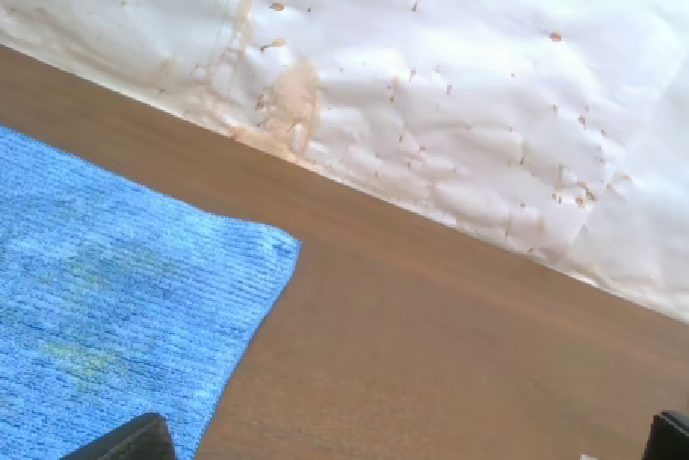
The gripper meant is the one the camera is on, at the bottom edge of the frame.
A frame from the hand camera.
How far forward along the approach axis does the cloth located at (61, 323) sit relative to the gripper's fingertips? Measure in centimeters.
15.1 cm.

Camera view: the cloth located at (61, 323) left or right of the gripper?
Left.

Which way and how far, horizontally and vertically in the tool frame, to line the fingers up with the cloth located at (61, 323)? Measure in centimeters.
20.4 cm to the left and 8.2 cm down.

